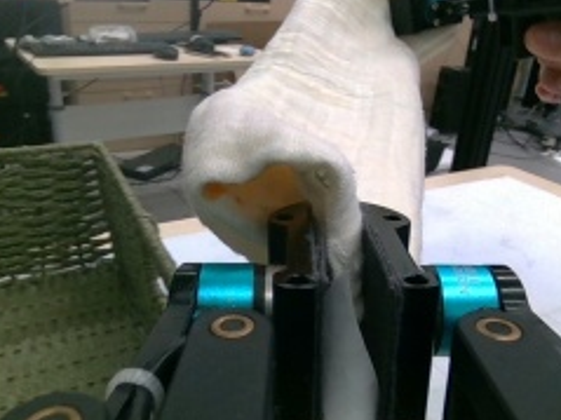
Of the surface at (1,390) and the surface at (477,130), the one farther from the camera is the surface at (477,130).
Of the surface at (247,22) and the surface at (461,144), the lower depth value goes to the surface at (461,144).
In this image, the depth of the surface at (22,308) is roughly 0.4 metres.
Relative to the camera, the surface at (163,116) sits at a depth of 2.1 metres.
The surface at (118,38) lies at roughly 1.7 metres from the camera.
